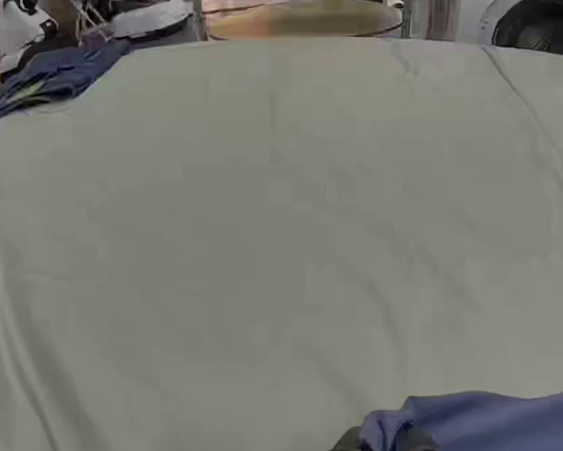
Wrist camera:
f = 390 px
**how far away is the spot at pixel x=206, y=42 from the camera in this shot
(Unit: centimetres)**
74.9

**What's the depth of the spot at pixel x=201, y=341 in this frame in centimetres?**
22.7

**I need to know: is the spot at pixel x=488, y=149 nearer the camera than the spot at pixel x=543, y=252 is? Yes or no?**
no

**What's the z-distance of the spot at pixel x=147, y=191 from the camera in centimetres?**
35.1

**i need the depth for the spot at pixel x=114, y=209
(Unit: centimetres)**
33.8

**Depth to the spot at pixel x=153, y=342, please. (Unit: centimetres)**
23.0

